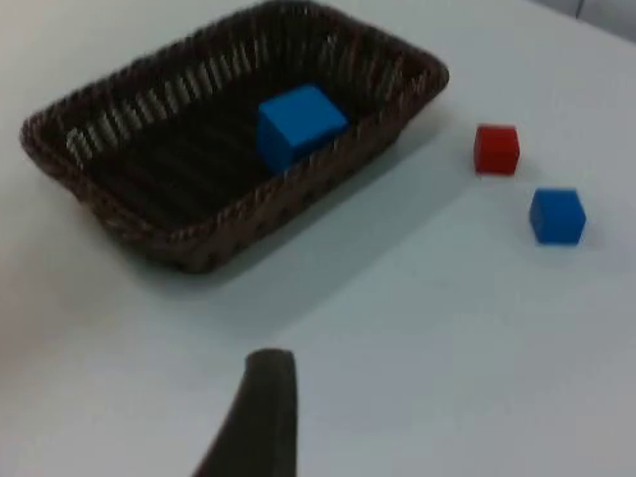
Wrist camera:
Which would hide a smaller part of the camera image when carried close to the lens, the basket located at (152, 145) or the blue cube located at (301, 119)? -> The blue cube.
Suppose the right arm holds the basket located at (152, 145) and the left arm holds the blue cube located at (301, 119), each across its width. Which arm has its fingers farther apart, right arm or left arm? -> Right arm.
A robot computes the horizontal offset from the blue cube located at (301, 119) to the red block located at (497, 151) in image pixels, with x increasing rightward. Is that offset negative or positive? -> Positive.
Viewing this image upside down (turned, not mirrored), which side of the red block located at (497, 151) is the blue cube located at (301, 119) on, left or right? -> Right.
